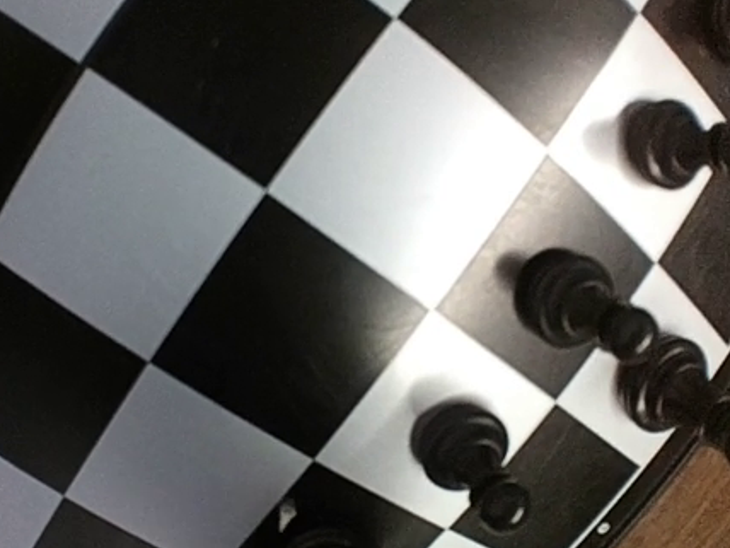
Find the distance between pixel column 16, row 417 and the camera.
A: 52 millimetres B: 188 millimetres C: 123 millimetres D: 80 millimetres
D
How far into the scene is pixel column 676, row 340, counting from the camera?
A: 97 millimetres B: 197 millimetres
A
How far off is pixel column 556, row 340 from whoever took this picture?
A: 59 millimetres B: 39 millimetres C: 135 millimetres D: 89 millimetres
D
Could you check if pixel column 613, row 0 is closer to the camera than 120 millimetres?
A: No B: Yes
B
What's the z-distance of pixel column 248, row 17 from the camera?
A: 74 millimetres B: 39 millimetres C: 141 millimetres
A
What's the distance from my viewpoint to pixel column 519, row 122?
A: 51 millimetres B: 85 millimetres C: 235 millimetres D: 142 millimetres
B
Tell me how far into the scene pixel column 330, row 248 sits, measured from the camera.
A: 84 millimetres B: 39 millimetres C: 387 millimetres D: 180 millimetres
A
